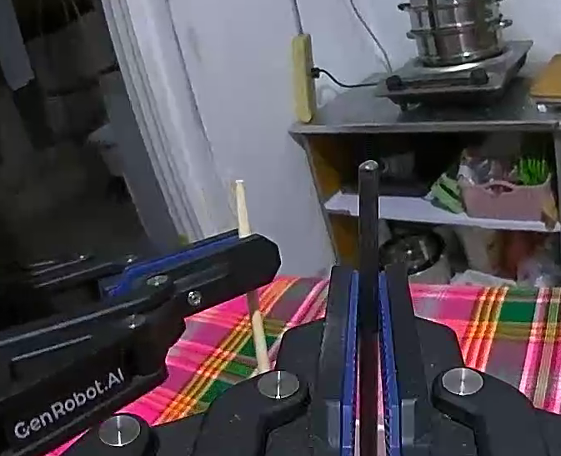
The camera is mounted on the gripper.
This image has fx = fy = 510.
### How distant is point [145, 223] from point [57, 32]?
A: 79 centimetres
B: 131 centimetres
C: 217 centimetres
B: 131 centimetres

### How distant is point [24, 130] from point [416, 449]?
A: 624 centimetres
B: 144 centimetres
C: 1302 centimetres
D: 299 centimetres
D: 299 centimetres

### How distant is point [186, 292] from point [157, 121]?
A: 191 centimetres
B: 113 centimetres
B: 113 centimetres

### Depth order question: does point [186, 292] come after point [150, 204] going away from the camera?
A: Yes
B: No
B: No

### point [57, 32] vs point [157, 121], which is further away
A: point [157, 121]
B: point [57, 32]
B: point [57, 32]

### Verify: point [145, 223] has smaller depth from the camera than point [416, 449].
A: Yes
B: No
B: No

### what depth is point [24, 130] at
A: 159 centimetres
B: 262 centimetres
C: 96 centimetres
B: 262 centimetres

